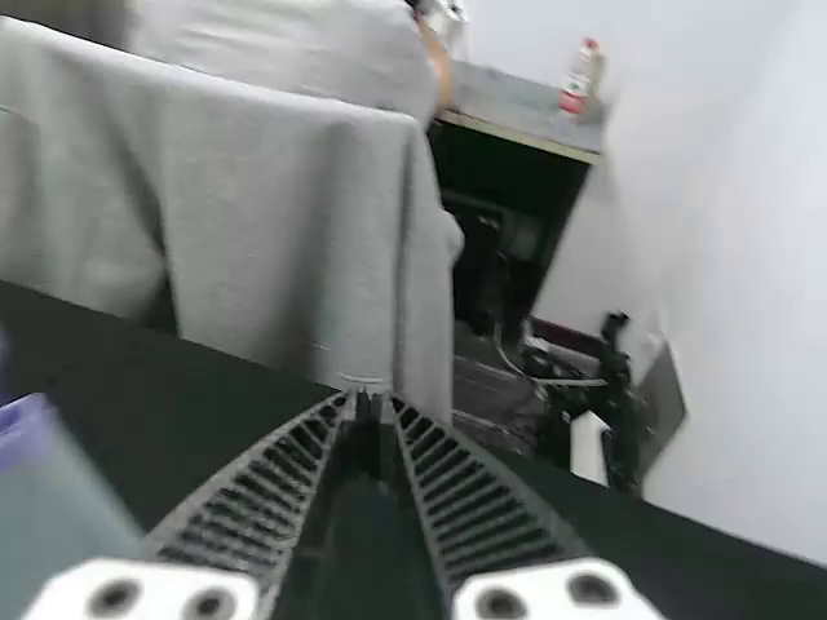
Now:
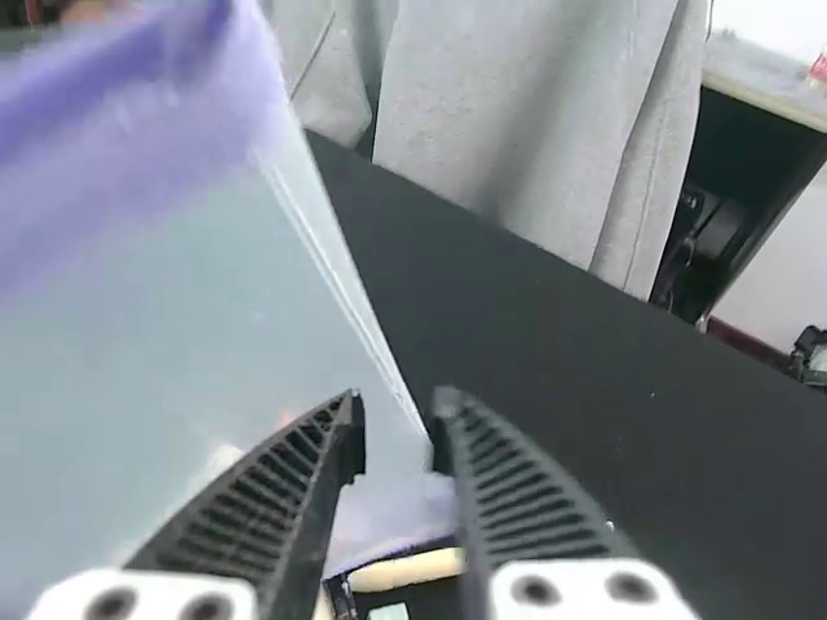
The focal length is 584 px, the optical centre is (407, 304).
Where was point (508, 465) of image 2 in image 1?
on the gripper
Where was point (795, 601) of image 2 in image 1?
out of view
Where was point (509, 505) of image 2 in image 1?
on the gripper
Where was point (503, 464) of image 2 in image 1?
on the gripper
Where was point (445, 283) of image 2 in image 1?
hidden
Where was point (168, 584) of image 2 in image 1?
on the gripper
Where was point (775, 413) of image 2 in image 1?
hidden
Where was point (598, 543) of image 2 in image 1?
on the gripper
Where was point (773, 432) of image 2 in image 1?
hidden
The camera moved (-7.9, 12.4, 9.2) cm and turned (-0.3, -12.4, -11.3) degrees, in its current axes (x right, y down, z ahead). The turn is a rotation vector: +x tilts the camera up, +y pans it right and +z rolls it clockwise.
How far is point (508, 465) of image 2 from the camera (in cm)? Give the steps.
Match in image 1: it moves with the camera, so can't triangulate
Depth by eye ≈ 10.0 cm
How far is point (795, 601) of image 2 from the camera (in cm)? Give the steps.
Match in image 1: out of view, so can't triangulate
Depth by eye ≈ 28.8 cm
